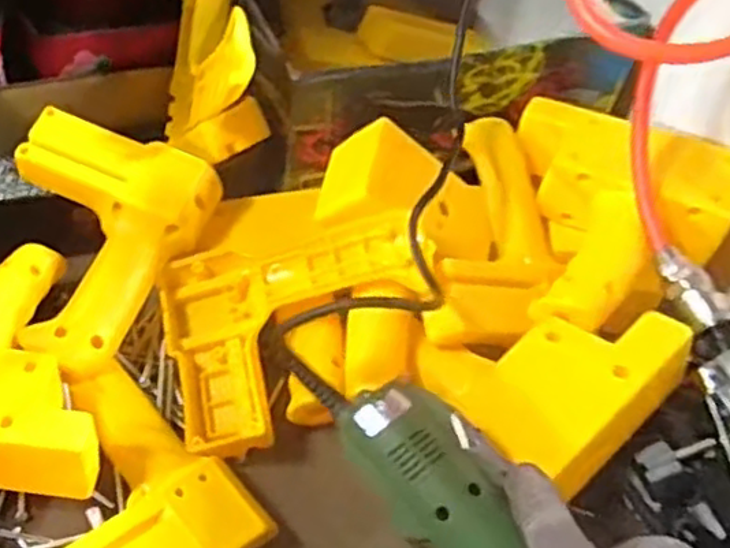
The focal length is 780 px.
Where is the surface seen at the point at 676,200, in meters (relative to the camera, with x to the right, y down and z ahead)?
(0.162, -0.038, 0.483)

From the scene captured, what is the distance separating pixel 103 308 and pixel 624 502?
0.936 ft

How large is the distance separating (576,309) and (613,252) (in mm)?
41

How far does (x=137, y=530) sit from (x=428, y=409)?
14.6 centimetres

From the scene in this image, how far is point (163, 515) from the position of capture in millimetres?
351

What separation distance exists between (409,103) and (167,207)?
0.163 metres

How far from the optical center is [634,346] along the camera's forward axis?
416 millimetres

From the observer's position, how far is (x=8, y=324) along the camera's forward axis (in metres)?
0.399

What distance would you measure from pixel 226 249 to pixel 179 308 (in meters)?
0.045

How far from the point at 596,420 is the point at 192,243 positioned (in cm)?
23.3

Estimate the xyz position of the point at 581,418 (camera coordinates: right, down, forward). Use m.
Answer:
(0.095, 0.069, 0.389)

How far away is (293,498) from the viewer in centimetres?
40.2

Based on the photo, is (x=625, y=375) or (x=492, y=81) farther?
(x=492, y=81)

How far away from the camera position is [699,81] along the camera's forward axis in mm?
532

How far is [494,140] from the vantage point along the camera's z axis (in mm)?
521

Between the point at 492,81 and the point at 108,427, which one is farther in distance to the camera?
the point at 492,81

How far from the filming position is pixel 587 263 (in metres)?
0.460

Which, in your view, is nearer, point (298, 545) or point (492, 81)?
point (298, 545)

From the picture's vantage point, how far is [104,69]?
0.555m

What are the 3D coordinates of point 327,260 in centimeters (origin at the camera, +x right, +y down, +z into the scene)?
(-2.4, -0.6, 44.0)

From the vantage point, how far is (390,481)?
35.0 centimetres
